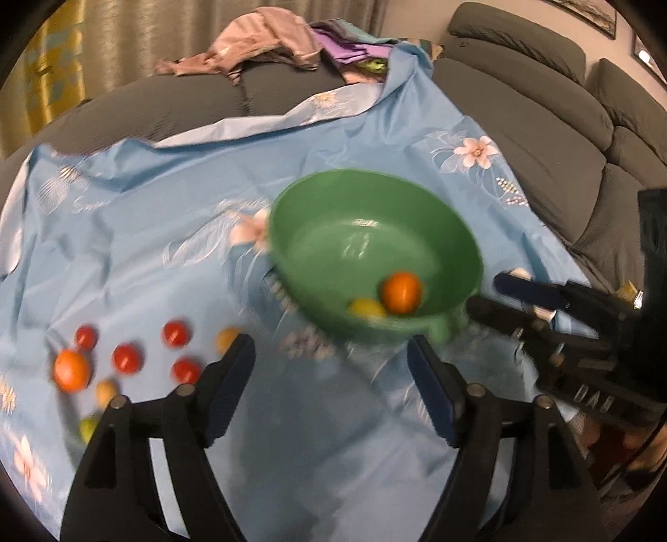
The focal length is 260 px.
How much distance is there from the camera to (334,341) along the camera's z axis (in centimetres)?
20.1

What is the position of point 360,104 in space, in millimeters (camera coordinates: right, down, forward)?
(60, -393, 505)

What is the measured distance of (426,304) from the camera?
258 millimetres

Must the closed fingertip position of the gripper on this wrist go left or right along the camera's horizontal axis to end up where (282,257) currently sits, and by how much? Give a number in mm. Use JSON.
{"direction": "left", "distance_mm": 38}

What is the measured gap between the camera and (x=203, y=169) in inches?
15.78

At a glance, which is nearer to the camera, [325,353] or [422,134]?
[325,353]

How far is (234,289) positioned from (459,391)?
22.6 cm

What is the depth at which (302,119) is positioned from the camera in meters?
0.478

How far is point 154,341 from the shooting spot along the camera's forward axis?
20.1cm

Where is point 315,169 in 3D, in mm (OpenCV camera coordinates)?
(-30, -162, 379)

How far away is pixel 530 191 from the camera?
50.2cm

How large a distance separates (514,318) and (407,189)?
0.221m

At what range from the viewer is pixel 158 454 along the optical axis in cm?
13.5

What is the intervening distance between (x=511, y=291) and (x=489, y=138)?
0.563 m

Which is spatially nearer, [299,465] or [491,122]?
[299,465]

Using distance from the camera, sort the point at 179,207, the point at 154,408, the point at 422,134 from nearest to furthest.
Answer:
the point at 154,408, the point at 179,207, the point at 422,134

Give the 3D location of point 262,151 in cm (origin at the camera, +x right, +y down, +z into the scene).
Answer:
(-14.2, -24.0, 45.0)

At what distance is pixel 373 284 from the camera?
0.276m

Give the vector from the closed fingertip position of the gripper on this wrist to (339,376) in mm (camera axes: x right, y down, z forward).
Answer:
(4, 43, 49)

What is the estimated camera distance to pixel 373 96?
506mm

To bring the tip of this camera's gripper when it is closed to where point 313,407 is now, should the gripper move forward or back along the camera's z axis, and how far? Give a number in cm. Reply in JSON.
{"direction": "forward", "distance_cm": 4.7}

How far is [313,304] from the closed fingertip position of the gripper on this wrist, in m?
0.052

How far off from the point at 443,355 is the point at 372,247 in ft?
0.503

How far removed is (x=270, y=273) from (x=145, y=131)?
16.41 inches

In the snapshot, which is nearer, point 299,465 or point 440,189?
point 299,465

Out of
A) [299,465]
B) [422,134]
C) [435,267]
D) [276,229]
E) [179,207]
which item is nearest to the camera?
[299,465]

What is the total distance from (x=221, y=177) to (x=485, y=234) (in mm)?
462
